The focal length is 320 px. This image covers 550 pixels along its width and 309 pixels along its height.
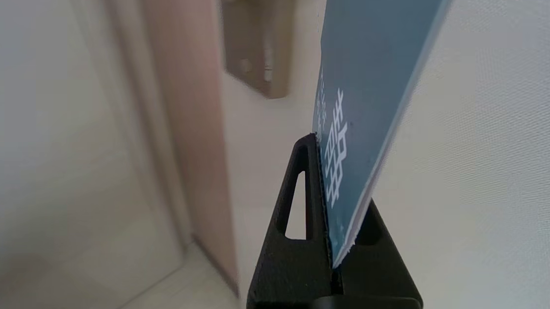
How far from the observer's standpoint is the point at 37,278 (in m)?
0.70

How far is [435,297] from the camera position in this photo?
248 millimetres

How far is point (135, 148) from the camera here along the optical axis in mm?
697

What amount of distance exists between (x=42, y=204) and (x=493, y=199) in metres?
0.72

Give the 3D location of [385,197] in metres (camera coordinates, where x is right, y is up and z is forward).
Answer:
(0.084, -0.033, 0.237)

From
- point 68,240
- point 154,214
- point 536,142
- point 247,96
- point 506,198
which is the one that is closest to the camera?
point 536,142

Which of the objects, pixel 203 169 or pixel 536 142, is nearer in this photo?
pixel 536 142

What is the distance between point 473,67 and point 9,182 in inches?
27.12

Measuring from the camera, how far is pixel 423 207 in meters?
0.21

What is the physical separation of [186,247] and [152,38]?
0.72 m

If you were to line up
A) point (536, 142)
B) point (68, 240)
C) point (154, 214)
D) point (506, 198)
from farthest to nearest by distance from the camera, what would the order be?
point (154, 214) → point (68, 240) → point (506, 198) → point (536, 142)

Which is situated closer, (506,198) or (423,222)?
(506,198)

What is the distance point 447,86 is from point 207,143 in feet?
1.72

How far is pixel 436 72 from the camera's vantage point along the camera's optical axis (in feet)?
0.53

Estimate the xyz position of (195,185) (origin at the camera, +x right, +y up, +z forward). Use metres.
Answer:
(-0.204, -0.081, 0.824)

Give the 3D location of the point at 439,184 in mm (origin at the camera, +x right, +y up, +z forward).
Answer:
(103, -19, 194)

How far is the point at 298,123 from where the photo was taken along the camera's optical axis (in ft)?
0.92

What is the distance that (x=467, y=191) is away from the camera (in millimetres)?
181

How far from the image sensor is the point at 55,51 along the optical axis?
501 millimetres

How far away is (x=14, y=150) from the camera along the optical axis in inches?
21.04

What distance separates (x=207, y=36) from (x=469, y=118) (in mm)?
382

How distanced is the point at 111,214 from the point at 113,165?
5.51 inches

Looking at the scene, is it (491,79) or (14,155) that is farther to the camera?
(14,155)
